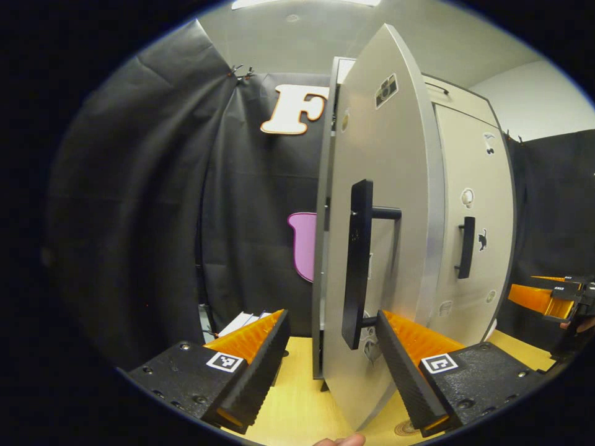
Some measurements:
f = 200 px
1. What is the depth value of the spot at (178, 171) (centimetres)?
50.1 cm.
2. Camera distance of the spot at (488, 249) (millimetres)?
296 mm.
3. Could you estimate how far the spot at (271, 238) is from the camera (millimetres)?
670 mm.
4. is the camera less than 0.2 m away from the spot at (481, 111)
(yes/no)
No.
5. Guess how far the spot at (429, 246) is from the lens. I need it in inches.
4.0 in.
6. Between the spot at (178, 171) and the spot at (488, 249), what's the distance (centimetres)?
86.6 cm.
